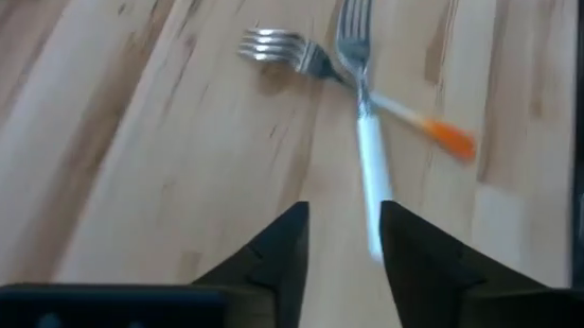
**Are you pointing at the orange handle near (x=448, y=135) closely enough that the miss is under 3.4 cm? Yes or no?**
no

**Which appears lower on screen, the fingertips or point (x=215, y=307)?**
point (x=215, y=307)

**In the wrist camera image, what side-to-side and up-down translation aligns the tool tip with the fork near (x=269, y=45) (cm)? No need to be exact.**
left by 4 cm and up by 5 cm

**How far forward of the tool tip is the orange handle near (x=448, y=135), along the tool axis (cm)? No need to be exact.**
about 13 cm

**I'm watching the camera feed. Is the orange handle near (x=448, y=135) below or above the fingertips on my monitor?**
above

